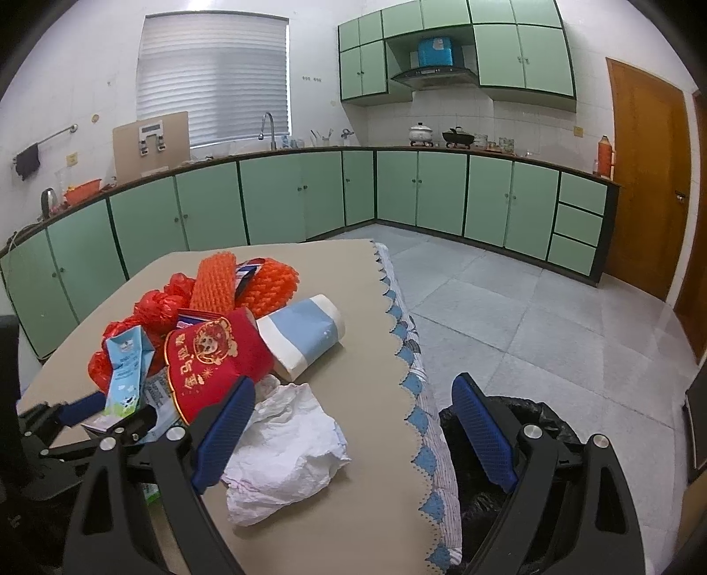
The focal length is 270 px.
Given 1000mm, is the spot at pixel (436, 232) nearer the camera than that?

Nope

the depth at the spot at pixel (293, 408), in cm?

Looks like 19.1cm.

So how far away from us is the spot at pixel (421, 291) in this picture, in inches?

Approximately 55.2in.

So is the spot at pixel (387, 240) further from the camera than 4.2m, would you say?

Nope

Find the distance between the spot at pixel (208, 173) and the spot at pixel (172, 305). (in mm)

approx 1523mm

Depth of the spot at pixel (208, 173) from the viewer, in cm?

Roughly 135.0cm.

